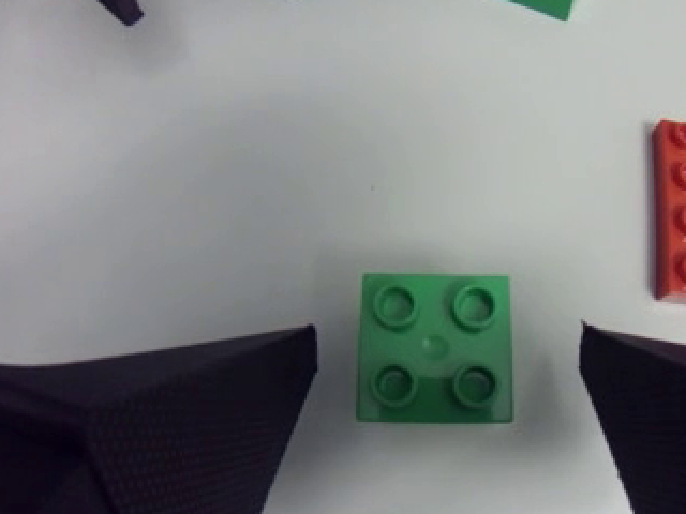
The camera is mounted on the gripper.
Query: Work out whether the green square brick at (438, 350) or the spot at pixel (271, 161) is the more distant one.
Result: the spot at pixel (271, 161)
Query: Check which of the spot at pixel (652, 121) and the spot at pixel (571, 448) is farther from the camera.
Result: the spot at pixel (652, 121)
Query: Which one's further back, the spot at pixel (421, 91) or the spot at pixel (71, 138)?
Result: the spot at pixel (71, 138)
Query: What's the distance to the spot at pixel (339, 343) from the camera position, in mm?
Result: 139 mm
